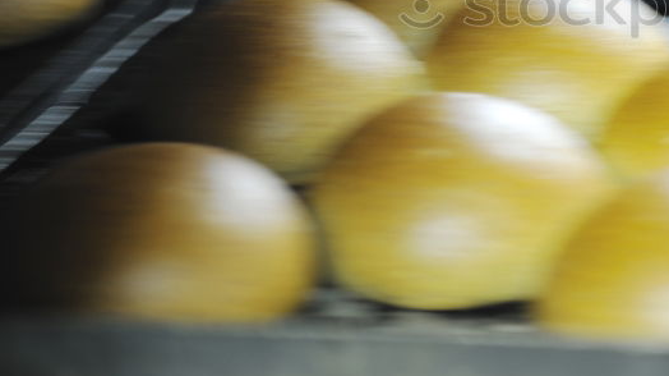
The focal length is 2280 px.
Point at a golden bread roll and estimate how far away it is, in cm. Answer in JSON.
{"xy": [276, 78], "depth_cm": 86.1}
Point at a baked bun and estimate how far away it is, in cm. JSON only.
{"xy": [162, 237], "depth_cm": 74.4}
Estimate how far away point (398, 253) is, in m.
0.772
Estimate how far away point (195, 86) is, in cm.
86.9
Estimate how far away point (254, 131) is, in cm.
85.1
